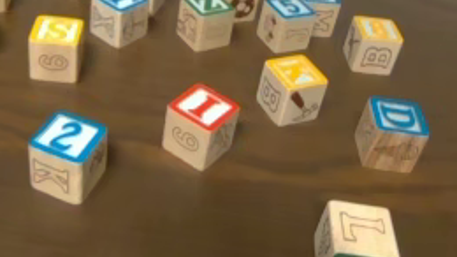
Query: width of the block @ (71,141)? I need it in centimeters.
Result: 3.9 centimeters
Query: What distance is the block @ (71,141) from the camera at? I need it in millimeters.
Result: 279 millimeters
